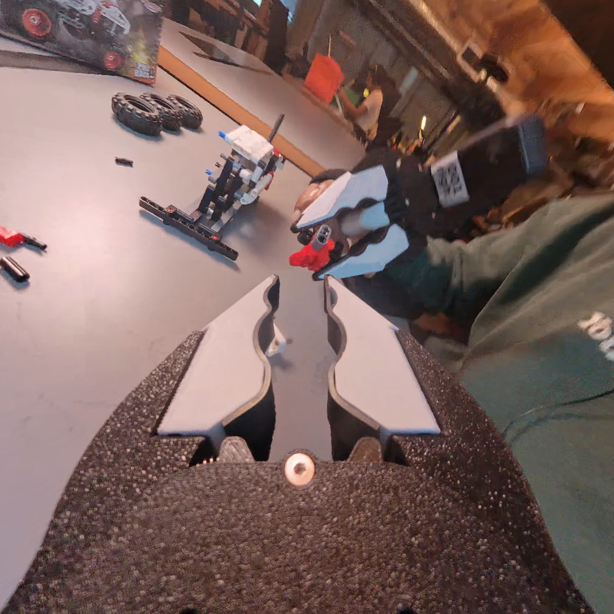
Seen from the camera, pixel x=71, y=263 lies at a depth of 0.182 meters.
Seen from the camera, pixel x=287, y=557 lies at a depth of 0.041 meters.
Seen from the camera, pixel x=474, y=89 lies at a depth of 4.529 meters.
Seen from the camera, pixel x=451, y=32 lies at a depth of 4.440 meters.
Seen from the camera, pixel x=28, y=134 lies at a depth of 0.235 meters.
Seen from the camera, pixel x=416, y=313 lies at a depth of 0.421 meters.
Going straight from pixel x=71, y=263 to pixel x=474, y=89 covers 6.558 meters.
